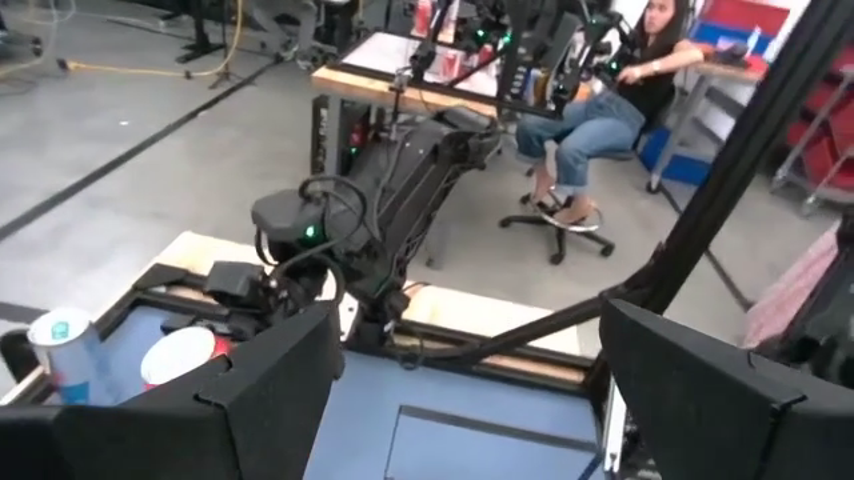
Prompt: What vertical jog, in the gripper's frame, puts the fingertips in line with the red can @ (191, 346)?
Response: 0.179 m down.

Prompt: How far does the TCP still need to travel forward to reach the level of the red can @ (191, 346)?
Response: 0.260 m.

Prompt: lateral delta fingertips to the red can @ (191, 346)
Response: 0.243 m left.

